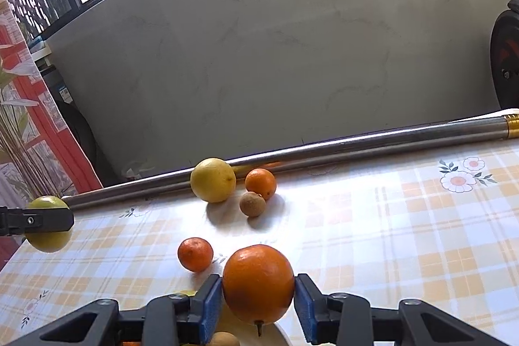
With the least rotation, the arm should get the pole at x=391, y=134 off the edge of the image. Should the camera yaw right or left? Answer: left
If the camera focused exactly on the orange at x=258, y=289, would the pole at x=391, y=134 be blurred because it lies behind the focus or in front of the focus? Answer: behind the focus
From the camera's view, the pole at x=391, y=134 is on which side of the orange at x=258, y=289: left or right? Answer: right
In a camera frame with z pointing forward, is the z-offset from the orange at x=258, y=289 to the pole at x=391, y=134 positive or negative? Answer: positive
